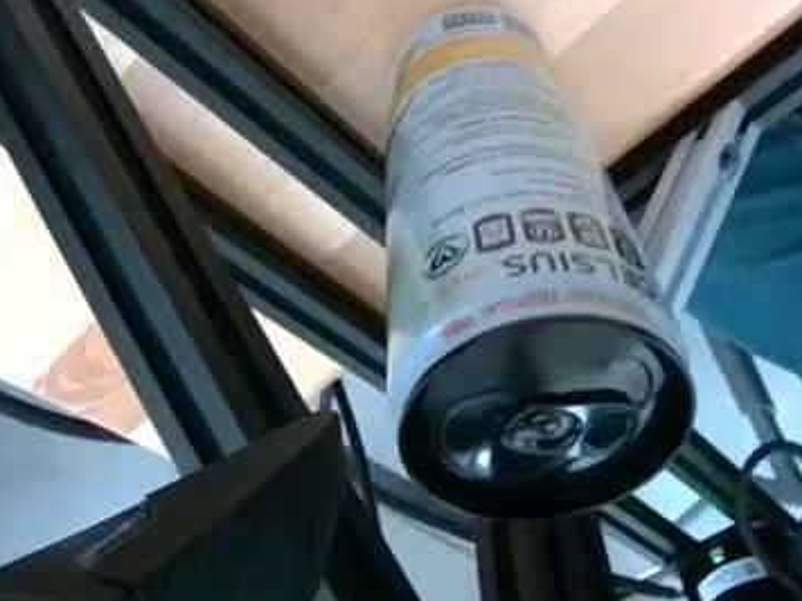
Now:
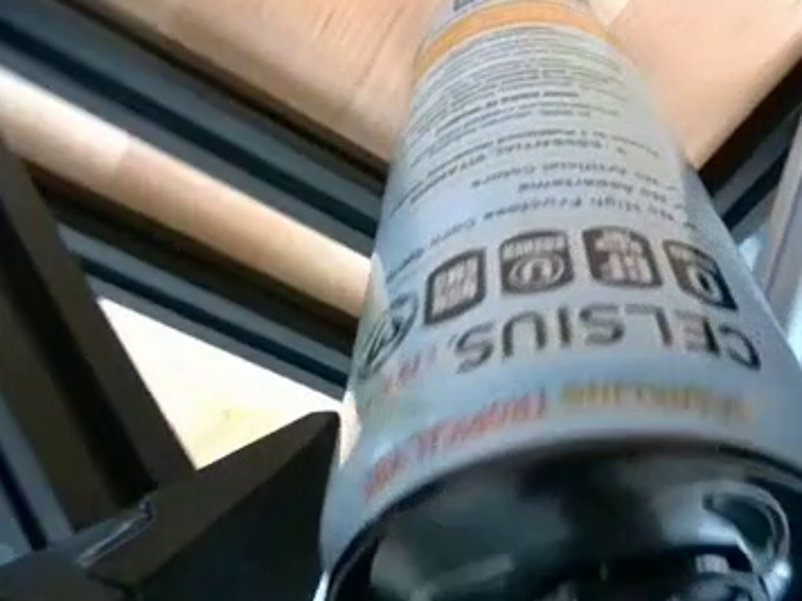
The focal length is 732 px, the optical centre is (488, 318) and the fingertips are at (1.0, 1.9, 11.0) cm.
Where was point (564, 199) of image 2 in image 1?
[553, 192]
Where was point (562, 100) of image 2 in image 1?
[540, 125]
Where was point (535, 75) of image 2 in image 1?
[519, 102]
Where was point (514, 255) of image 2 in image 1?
[529, 220]
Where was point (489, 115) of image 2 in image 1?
[494, 127]
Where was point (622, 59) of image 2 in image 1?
[567, 99]
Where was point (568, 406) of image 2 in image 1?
[567, 300]
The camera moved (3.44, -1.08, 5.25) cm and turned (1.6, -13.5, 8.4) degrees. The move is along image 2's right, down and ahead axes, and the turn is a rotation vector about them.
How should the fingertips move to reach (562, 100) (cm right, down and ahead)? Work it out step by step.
Match in image 1: (540, 125)
Lens distortion: small
With the camera's turn undone = (540, 125) rotated by (-1.6, 13.5, -8.4) degrees = (689, 121)
Disparity in x = 689 − 562 = 127 px
Pixels from centre = 689 − 488 = 201 px
Depth = (focal length × move right − pixels from centre × move ahead) / disparity = (732 × 3.44 − 201 × 5.25) / 127 = (2518.08 − 1055.25) / 127 = 1462.83 / 127 = 11.5 cm
Right of the camera = (x − centre x) × depth / focal length = (562 − 488) × 11.5 / 732 = 1.2 cm
Down from the camera = (y − centre y) × depth / focal length = (100 − 318) × 11.5 / 732 = -3.4 cm
From the fingertips = (right, down, depth) − fingertips = (1.2, -3.4, 11.5) − (1.0, 1.9, 11.0) = (0.2, -5.3, 0.5) cm
Between the fingers? no
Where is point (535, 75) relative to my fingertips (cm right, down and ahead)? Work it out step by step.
Match in image 1: (519, 102)
Lens distortion: small
With the camera's turn undone = (519, 102) rotated by (-1.6, 13.5, -8.4) degrees = (663, 102)
Disparity in x = 663 − 535 = 128 px
Pixels from centre = 663 − 488 = 175 px
Depth = (focal length × move right − pixels from centre × move ahead) / disparity = (732 × 3.44 − 175 × 5.25) / 128 = (2518.08 − 918.75) / 128 = 1599.33 / 128 = 12.5 cm
Right of the camera = (x − centre x) × depth / focal length = (535 − 488) × 12.5 / 732 = 0.8 cm
Down from the camera = (y − centre y) × depth / focal length = (75 − 318) × 12.5 / 732 = -4.1 cm
From the fingertips = (right, down, depth) − fingertips = (0.8, -4.1, 12.5) − (1.0, 1.9, 11.0) = (-0.2, -6.0, 1.5) cm
Between the fingers? no
